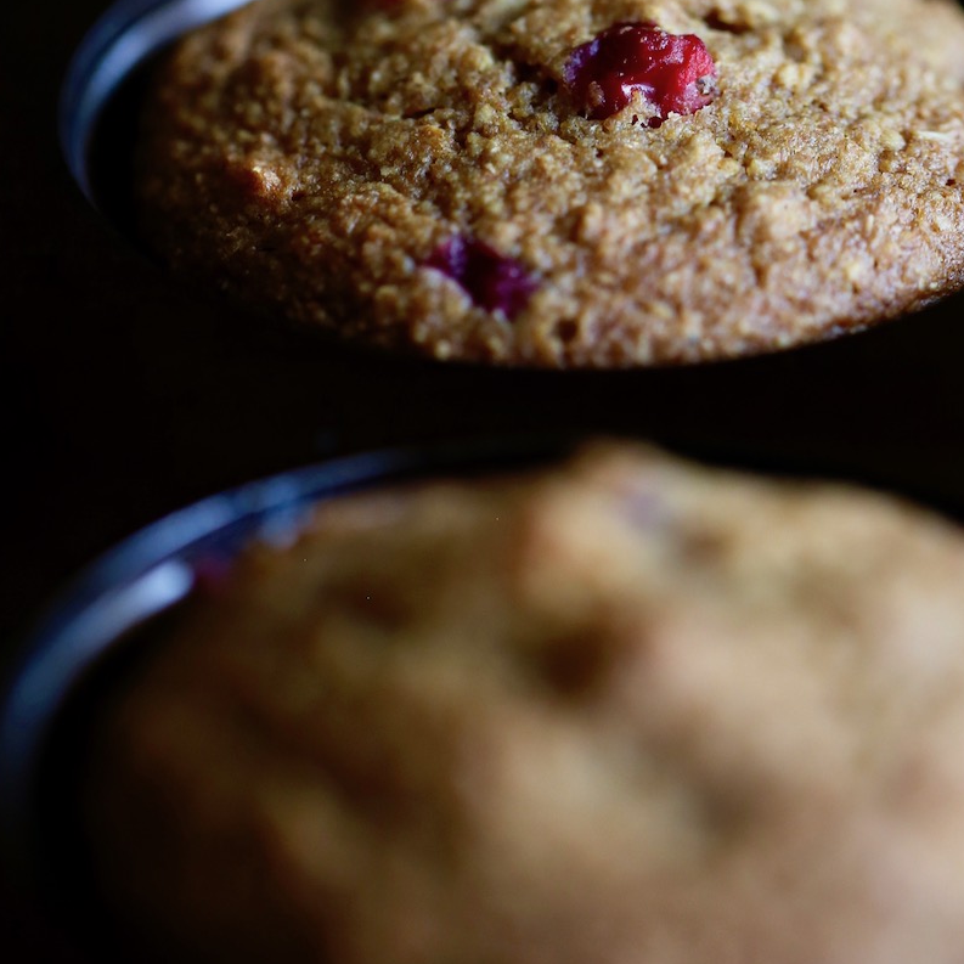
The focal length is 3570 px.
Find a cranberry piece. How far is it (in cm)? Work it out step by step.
Pixel: (641, 69)
Endpoints: (564, 72), (715, 69)
Size in the image = √((715 - 564)² + (72 - 69)²) = 151 px
Real size ≈ 1.1 cm
Distance = focal length · real size / size in the image = 3570 · 1.1 / 151 = 26.0 cm
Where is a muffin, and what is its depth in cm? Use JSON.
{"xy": [630, 777], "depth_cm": 22.0}
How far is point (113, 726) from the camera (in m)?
0.229
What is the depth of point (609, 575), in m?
0.227
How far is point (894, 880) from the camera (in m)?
0.216
